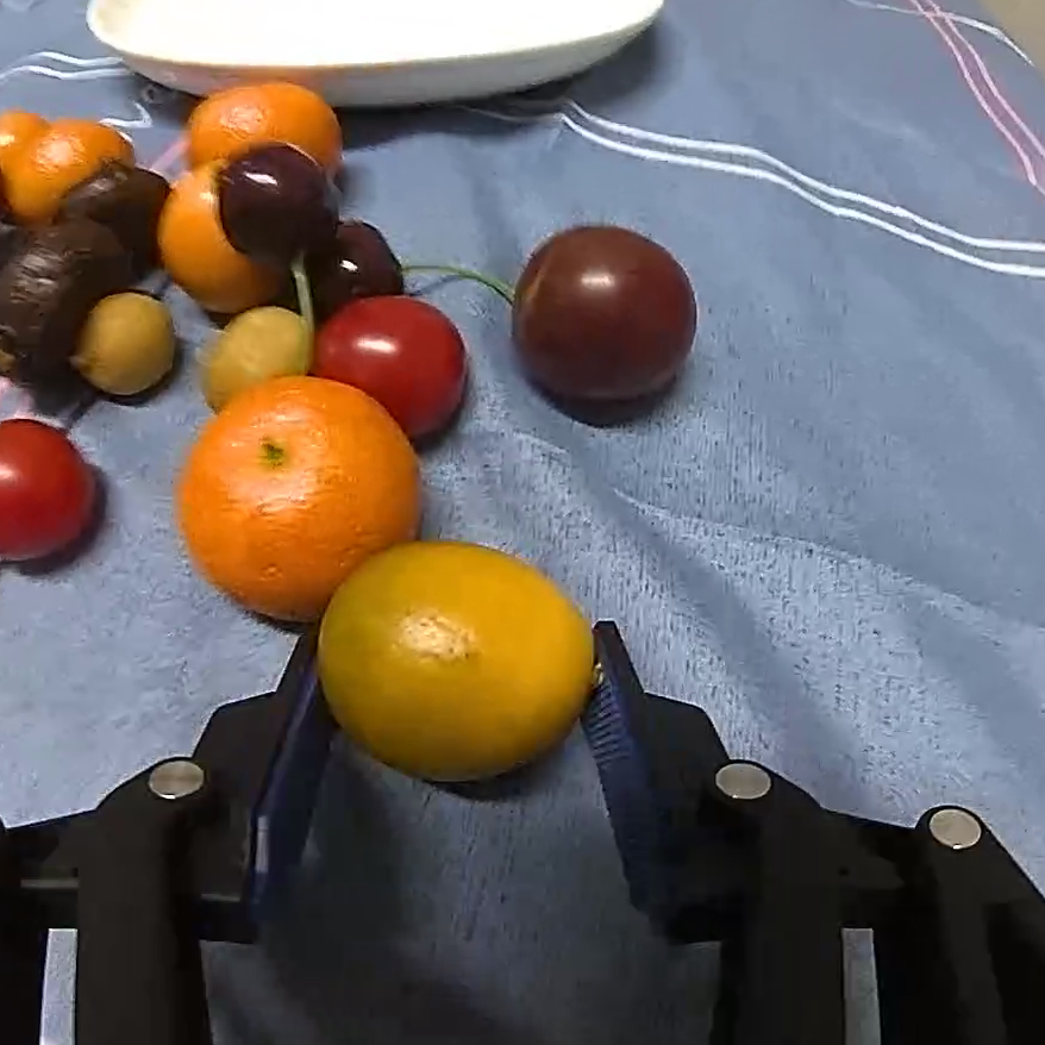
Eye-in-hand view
Which way does the mandarin @ column 299, row 493 travel if it's shoved inward, toward the photo's middle, left or right?
(A) right
(B) left
A
Wiping the photo from its left edge toward its right edge, which gets reached sooner, the mandarin @ column 299, row 493 or the yellow-orange kumquat?
(A) the yellow-orange kumquat
(B) the mandarin
B
Subtracting the camera distance of the cherry tomato @ column 390, row 362 from that of the yellow-orange kumquat, is the result positive or negative?
(A) negative
(B) positive
A
Does a band rising from the image's bottom edge touch the mandarin @ column 299, row 493 before it touches the yellow-orange kumquat?
(A) yes
(B) no
B
